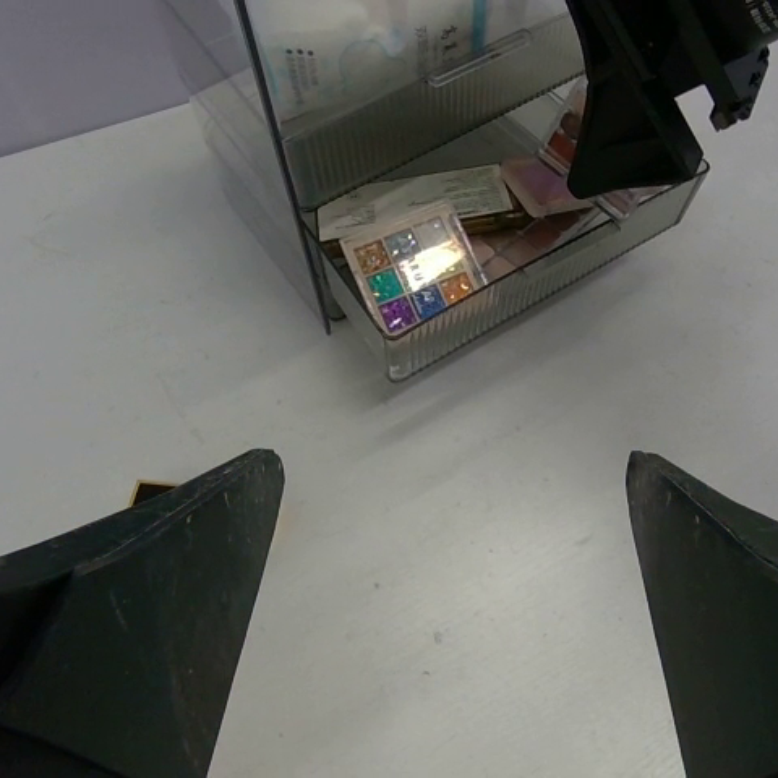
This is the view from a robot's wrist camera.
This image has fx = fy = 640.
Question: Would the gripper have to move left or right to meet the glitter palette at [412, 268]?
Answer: To bring the tool in line with the glitter palette at [412, 268], nudge it left.

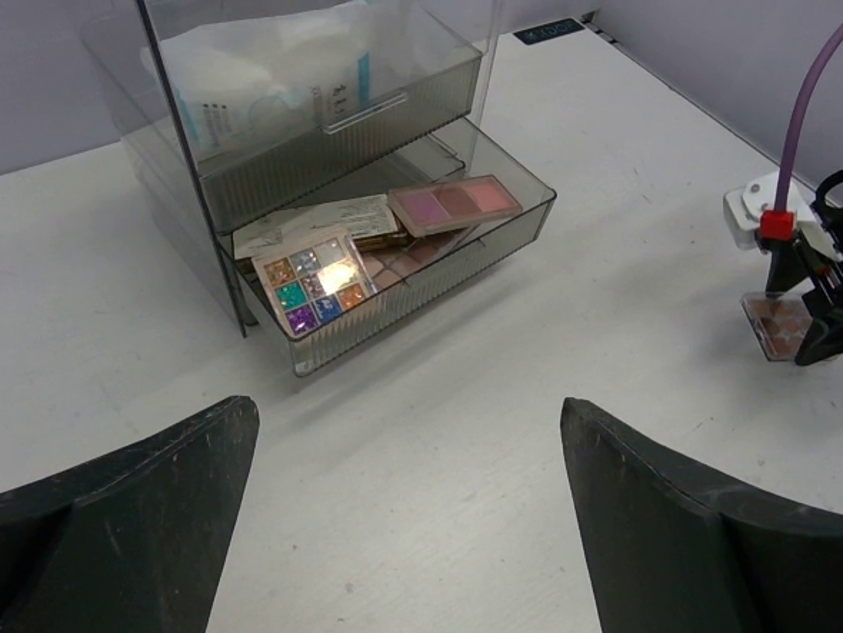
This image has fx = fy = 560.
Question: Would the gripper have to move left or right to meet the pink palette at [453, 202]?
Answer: To bring the tool in line with the pink palette at [453, 202], nudge it right.

